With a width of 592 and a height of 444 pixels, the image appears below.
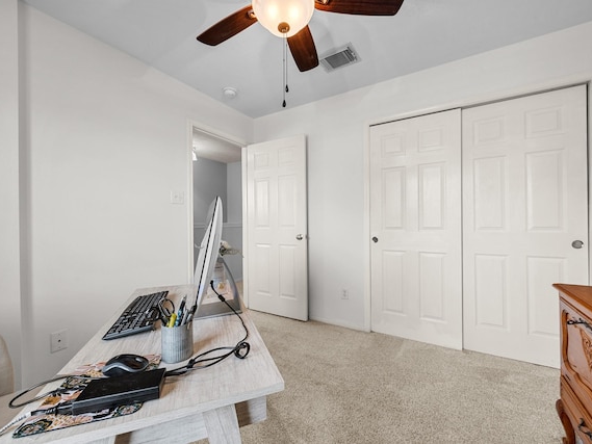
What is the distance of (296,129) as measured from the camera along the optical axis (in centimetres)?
306

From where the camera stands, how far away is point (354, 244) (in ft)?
8.89

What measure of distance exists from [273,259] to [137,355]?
7.89 feet

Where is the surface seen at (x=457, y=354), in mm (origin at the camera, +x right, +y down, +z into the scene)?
(1326, 1086, 2162)

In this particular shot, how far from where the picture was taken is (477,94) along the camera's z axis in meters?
2.14

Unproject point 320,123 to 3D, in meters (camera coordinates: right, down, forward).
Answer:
(0.28, -1.09, 2.88)

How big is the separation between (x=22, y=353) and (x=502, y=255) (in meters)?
3.36

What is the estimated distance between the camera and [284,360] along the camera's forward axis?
6.91ft

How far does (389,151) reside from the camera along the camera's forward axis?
8.26 feet

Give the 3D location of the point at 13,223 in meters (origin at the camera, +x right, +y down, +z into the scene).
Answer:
(-1.59, 0.01, 1.46)

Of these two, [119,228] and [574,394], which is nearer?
[574,394]

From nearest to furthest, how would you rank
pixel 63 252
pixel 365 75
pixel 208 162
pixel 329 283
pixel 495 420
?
pixel 495 420
pixel 63 252
pixel 365 75
pixel 329 283
pixel 208 162

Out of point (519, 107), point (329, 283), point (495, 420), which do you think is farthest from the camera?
point (329, 283)

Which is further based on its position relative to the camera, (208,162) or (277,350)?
(208,162)

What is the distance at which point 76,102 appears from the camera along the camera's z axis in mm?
1794

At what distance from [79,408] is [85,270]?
65.8 inches

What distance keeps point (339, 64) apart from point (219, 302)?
7.02ft

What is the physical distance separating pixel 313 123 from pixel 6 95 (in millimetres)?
2371

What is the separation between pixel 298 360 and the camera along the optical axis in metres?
2.10

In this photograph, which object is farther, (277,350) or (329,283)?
(329,283)

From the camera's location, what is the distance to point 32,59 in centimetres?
160

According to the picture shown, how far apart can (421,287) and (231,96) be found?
266cm

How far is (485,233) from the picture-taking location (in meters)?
2.16
